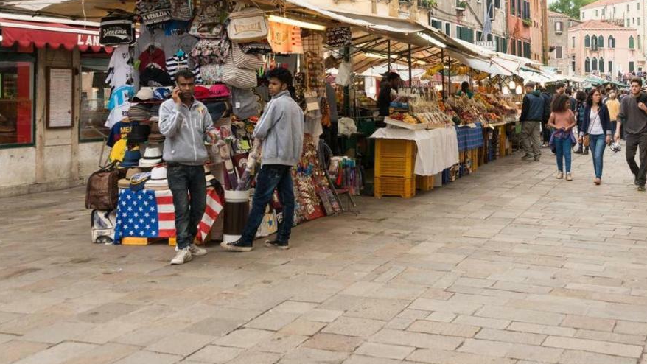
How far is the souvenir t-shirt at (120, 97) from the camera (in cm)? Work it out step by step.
Opposite edges: (106, 105), (135, 91)
Real size ≈ 35.8 cm
Size in pixels = √((135 - 106)² + (105 - 91)²) = 32 px
Focal length ≈ 800 px
Distance = focal length · real size / size in pixels = 800 · 35.8 / 32 = 895.0 cm
